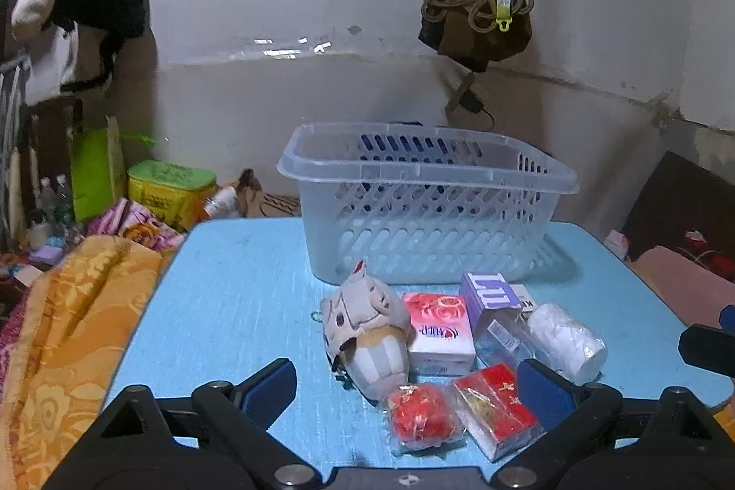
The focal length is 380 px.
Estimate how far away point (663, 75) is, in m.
0.978
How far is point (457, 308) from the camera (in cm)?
30.5
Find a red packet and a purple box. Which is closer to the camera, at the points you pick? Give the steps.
Red packet: pixel (501, 426), depth ≈ 21.3 cm
Purple box: pixel (482, 291), depth ≈ 30.8 cm
Compare the depths: 21.3 < 30.8
Closer: red packet
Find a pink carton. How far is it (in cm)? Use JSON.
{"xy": [443, 348], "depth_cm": 26.4}
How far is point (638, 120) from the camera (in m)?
1.073
